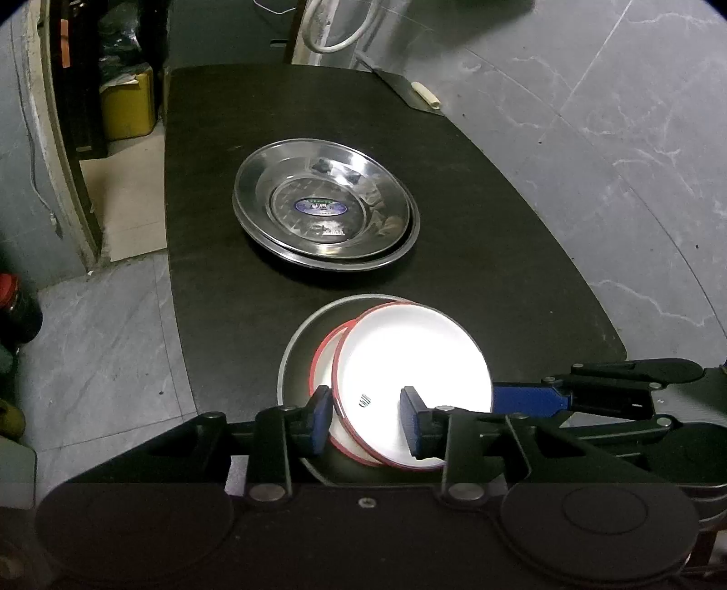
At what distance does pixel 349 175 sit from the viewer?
0.33 meters

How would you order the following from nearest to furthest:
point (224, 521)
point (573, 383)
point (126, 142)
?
point (224, 521), point (573, 383), point (126, 142)

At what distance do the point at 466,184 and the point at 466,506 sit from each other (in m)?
0.45

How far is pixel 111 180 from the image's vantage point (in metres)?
1.11

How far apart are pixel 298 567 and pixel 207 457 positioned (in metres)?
0.04

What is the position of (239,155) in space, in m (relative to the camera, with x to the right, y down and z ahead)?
(-0.140, -0.170, 0.323)

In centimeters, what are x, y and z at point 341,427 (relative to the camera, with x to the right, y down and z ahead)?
(-1.1, 5.0, 14.2)

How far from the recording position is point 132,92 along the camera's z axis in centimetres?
103.0

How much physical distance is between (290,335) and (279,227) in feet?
0.31

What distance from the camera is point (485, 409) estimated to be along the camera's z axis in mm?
164

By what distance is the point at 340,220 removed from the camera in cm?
30.1

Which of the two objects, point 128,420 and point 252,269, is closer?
point 252,269

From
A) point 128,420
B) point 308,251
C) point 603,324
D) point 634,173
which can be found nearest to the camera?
point 308,251

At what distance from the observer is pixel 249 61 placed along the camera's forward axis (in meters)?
0.91

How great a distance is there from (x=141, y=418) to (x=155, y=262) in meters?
0.55

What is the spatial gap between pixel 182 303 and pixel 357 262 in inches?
5.31

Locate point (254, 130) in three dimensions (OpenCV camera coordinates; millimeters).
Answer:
(-138, -221, 355)

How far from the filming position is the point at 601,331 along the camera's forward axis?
36.6 cm

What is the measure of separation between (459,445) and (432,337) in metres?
0.10

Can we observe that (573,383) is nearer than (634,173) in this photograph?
Yes

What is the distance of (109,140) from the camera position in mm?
1191

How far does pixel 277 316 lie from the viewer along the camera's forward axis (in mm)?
242

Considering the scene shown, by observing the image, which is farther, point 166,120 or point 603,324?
point 603,324
